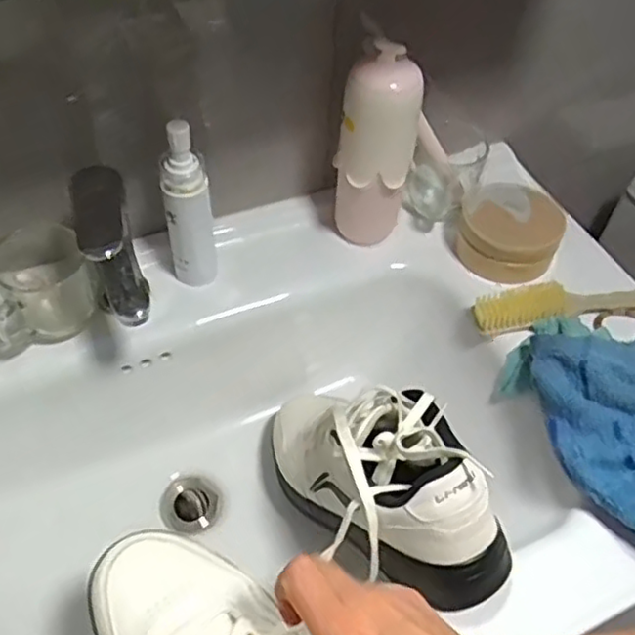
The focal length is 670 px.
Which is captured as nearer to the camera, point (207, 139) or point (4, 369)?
point (4, 369)

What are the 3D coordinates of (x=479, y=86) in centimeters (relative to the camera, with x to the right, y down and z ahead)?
(23.5, -33.7, 97.9)

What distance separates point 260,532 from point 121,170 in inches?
15.35

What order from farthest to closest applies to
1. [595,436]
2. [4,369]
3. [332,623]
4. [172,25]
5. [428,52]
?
[428,52]
[172,25]
[4,369]
[595,436]
[332,623]

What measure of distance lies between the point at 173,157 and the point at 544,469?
17.09 inches

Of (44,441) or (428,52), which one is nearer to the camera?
(44,441)

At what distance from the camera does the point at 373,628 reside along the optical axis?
1.100ft

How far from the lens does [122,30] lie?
0.894 metres

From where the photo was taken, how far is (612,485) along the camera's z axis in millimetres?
534

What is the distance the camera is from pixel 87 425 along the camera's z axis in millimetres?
636

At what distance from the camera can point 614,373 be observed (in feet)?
1.846

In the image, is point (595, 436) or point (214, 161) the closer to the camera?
point (595, 436)

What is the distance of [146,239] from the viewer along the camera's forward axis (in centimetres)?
69.9

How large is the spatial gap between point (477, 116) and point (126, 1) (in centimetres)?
52.6

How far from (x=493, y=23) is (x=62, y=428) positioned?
730 mm

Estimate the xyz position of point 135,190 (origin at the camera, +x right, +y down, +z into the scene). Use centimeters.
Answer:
(-18.8, -13.2, 69.5)

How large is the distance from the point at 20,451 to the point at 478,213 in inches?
20.03

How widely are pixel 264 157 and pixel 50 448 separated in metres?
0.538

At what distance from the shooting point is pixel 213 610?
41.7 centimetres

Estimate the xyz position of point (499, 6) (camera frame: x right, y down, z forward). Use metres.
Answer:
(0.235, -0.401, 0.866)

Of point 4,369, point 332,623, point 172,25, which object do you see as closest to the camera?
point 332,623

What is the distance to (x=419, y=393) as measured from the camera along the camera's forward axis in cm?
55.2

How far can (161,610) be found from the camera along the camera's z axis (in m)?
0.416
